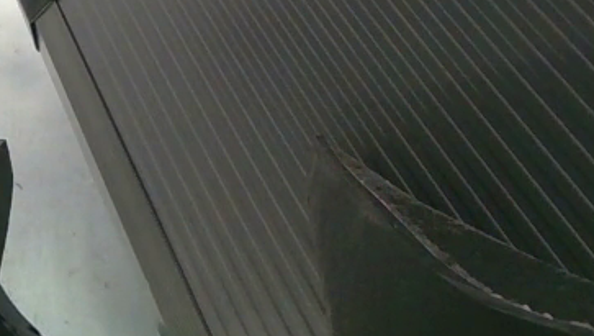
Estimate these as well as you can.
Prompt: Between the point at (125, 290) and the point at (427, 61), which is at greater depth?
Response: point at (125, 290)

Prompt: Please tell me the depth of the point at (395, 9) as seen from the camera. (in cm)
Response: 15.0

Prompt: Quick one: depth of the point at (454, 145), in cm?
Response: 14.1

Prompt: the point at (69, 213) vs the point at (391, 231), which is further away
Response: point at (69, 213)

